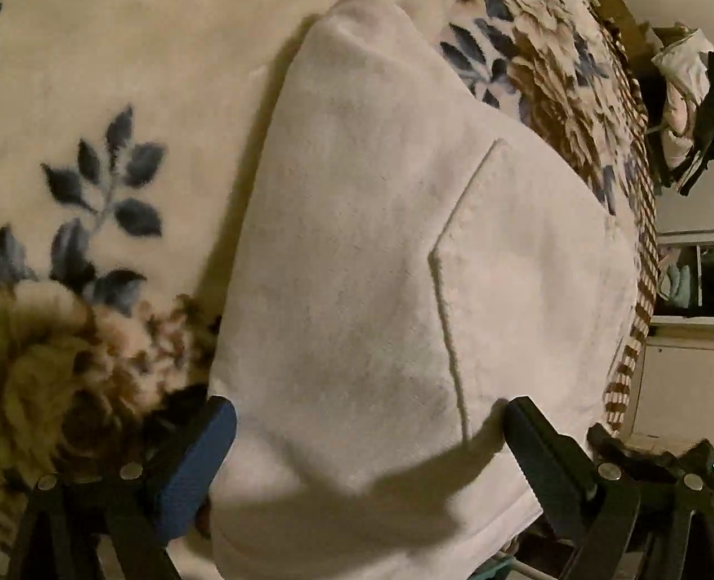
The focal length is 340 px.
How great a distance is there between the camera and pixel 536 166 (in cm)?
12.6

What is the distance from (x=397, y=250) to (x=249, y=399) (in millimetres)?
67

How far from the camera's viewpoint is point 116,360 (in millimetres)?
111

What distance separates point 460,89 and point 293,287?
0.333 feet

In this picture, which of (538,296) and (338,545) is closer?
(338,545)

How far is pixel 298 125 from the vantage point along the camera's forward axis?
103 mm

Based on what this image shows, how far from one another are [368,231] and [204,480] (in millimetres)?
87

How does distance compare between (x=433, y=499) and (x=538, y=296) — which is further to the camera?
(x=538, y=296)

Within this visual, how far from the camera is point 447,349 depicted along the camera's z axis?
9.6 centimetres

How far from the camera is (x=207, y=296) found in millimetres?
129

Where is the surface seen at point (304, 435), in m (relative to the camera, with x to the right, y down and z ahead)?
(-0.017, 0.046, 0.101)

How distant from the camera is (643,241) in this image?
0.344 m

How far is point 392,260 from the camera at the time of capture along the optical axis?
98 millimetres

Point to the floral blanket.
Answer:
(86, 61)

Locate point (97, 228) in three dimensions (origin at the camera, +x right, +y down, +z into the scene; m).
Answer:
(-0.096, -0.023, 0.098)

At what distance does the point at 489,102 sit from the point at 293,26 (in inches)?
4.65

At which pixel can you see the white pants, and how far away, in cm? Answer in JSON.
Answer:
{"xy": [393, 284], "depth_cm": 9.8}

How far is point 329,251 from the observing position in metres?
0.101
